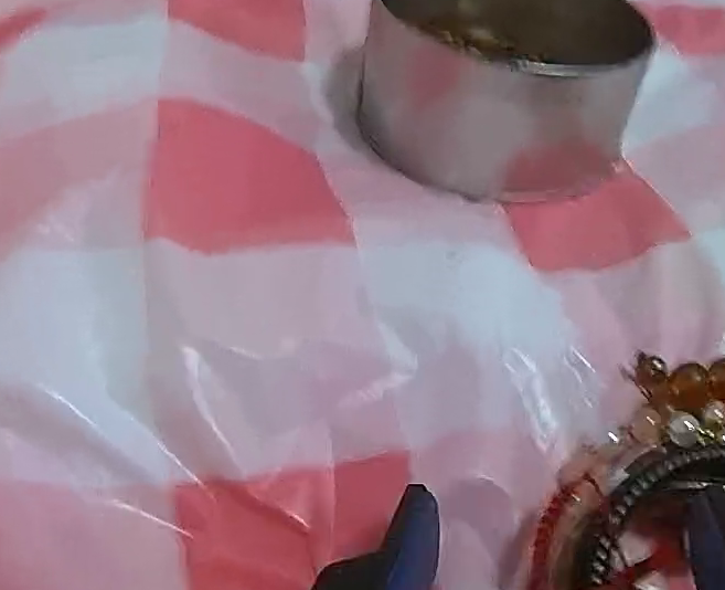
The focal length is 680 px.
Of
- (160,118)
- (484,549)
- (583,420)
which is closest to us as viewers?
(484,549)

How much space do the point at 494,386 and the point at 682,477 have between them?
0.159ft

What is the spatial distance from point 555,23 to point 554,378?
0.501 ft

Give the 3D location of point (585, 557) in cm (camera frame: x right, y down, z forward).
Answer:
(4.2, 5.2, 12.2)

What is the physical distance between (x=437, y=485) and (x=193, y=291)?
69mm

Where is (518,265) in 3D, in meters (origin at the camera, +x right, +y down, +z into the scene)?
(0.043, -0.008, 0.186)

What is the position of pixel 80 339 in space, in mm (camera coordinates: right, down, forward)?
(-64, 9, 143)

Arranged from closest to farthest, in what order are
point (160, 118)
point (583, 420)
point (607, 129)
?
point (583, 420) < point (160, 118) < point (607, 129)

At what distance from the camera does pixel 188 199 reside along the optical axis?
167 mm

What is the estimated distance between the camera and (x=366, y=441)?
146mm

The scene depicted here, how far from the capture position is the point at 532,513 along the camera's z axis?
13.8 centimetres

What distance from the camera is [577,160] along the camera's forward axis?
0.209 metres

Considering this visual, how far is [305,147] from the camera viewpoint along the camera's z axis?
212 mm

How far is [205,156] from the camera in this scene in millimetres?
180

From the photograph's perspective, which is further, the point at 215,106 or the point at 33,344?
the point at 215,106

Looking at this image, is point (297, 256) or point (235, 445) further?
point (297, 256)

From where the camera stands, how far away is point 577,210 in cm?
21.4

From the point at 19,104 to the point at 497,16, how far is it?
0.178 m

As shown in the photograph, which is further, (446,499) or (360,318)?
(360,318)

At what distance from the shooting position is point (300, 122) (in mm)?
221

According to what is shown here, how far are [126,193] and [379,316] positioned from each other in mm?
71

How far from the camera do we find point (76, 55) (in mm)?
202

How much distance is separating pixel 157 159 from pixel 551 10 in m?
0.161
